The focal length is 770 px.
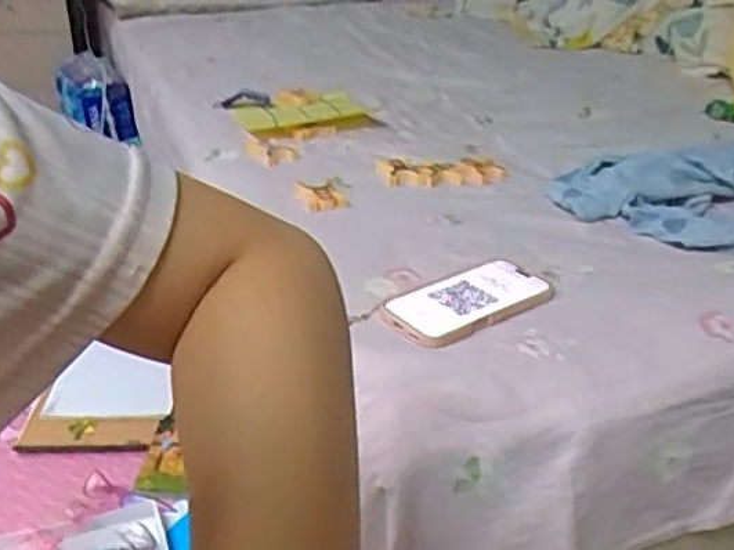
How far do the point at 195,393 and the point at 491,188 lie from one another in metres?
0.765

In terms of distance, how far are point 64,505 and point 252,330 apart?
991mm

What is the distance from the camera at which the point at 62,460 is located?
47.52 inches

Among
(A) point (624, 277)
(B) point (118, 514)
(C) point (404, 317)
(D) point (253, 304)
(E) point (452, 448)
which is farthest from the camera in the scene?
(B) point (118, 514)

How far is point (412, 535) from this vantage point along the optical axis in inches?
24.27

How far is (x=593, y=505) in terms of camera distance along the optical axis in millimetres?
628

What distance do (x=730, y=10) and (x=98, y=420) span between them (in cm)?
156.1

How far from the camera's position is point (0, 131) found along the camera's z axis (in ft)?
0.800

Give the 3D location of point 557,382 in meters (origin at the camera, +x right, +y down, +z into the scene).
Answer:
(0.156, 0.088, 0.633)

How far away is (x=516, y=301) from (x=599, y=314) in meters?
0.075

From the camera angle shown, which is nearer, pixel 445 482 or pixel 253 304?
pixel 253 304

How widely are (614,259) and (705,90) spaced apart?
92.1cm

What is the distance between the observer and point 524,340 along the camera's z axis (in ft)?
2.157

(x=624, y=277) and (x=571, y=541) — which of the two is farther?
(x=624, y=277)

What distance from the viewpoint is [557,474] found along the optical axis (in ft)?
2.012

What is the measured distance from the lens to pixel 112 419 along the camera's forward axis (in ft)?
4.147

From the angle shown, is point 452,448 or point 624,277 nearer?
point 452,448

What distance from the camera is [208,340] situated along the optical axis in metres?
0.258

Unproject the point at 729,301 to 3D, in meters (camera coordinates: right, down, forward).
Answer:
(0.336, 0.025, 0.714)

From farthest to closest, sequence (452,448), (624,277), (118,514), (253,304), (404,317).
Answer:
(118,514), (624,277), (404,317), (452,448), (253,304)

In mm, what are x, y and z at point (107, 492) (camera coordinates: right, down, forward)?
(-384, 321, 1147)

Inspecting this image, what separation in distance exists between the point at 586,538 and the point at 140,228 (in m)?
0.510

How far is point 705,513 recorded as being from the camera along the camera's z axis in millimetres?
691
